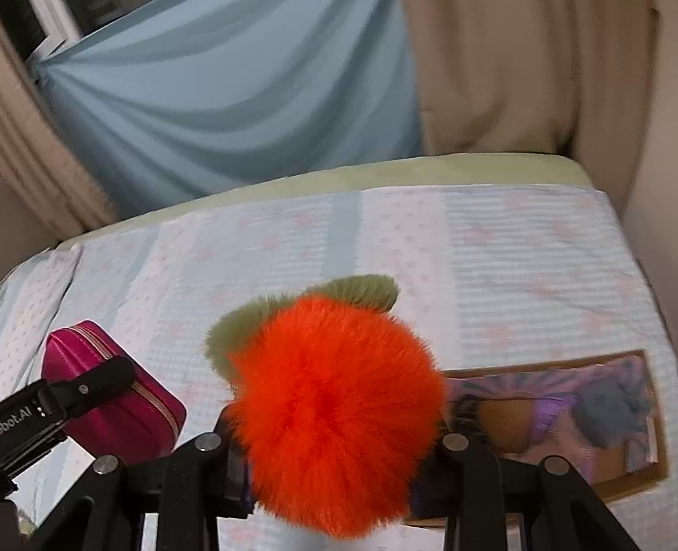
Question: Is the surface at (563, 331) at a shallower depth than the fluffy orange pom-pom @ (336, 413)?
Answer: No

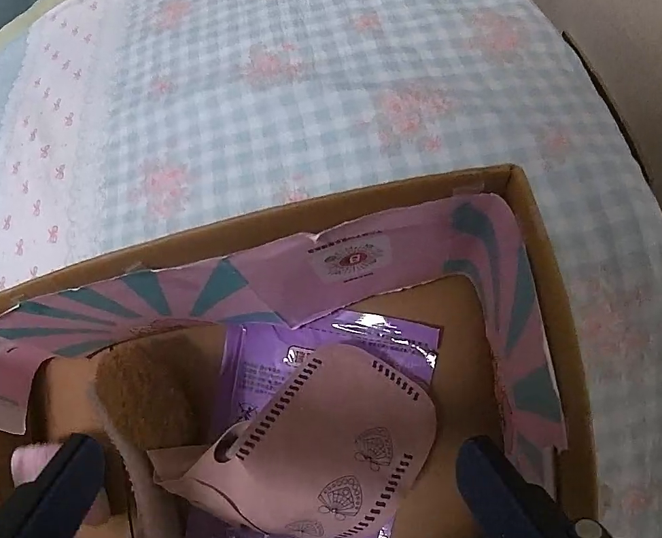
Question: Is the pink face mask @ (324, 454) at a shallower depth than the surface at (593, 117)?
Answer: Yes

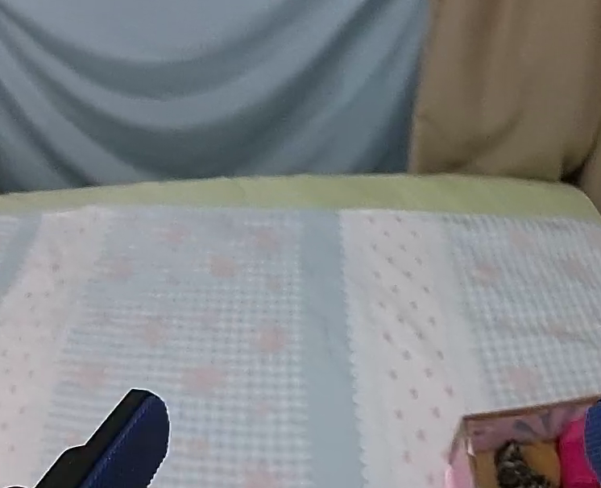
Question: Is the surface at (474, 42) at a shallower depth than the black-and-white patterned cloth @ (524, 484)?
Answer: No

